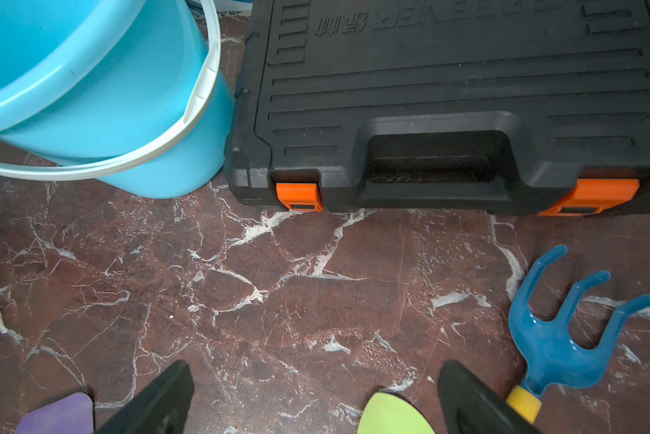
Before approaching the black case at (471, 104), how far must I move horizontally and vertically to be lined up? right: 12 cm, up: 8 cm
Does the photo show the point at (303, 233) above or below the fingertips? above
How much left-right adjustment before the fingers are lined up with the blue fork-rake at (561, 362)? right: 20 cm
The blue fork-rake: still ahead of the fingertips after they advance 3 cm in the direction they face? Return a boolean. true
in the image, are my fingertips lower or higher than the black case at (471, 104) lower
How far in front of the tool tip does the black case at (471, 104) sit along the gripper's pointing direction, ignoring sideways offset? approximately 16 cm
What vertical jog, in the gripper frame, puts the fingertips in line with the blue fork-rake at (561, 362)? down: 9 cm
